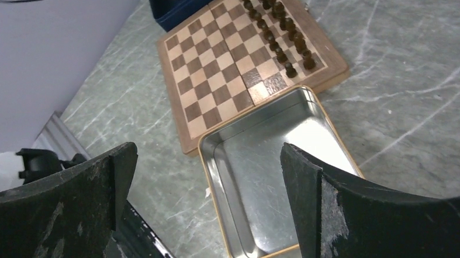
Q: How far the fingers are from the board near (224,73), in cm?
A: about 31.2 cm
